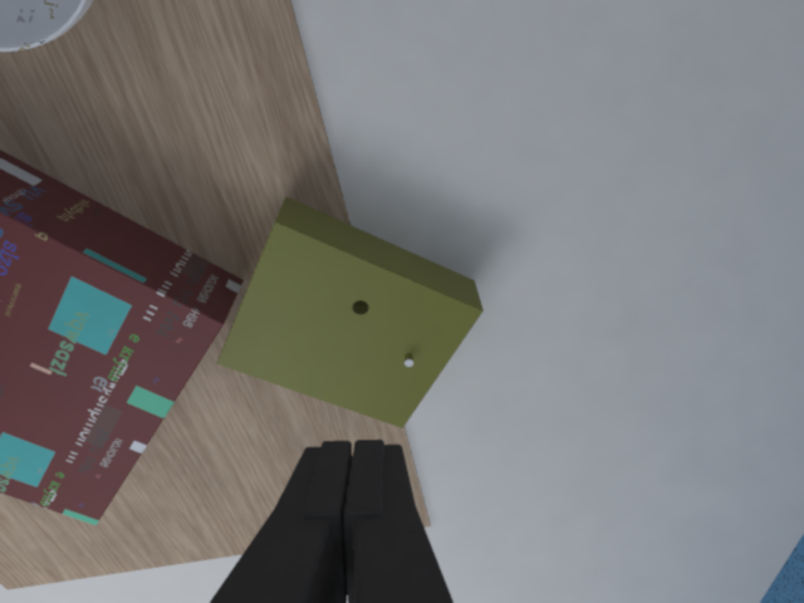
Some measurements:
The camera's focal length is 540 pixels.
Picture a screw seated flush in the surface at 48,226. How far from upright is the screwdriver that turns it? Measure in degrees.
89
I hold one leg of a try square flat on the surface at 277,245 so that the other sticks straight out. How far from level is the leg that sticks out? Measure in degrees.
90
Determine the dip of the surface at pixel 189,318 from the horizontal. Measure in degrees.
0
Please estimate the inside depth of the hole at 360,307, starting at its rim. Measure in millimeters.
13
